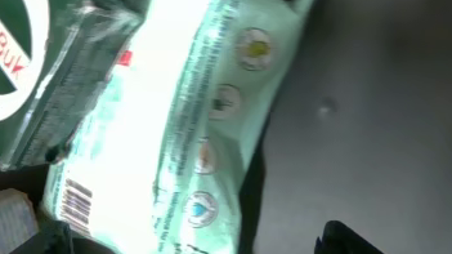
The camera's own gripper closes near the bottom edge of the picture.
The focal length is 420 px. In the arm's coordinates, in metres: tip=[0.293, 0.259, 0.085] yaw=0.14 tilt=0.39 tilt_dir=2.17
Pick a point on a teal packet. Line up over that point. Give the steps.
Teal packet: pixel (183, 191)
Spot straight below the gripper: (211, 188)
Gap right in the picture ≈ -0.008 m
Gap up in the picture ≈ -0.001 m
Picture right, in the arm's axes = (cos(yaw), sin(yaw)) = (cos(0.14), sin(0.14)) = (0.990, 0.140)
Picture up, in the arm's axes = (-sin(yaw), cos(yaw)) = (-0.140, 0.990)
Move = gap right × picture right + gap up × picture up = -0.008 × (0.990, 0.140) + (-0.001) × (-0.140, 0.990) = (-0.008, -0.002) m
Goal = tip + move = (0.293, 0.259) + (-0.008, -0.002) = (0.285, 0.257) m
Length of the move = √((-0.008)² + (-0.002)²) = 0.008 m
Lined up to begin with (within 0.02 m)? 0.008 < 0.02, so yes
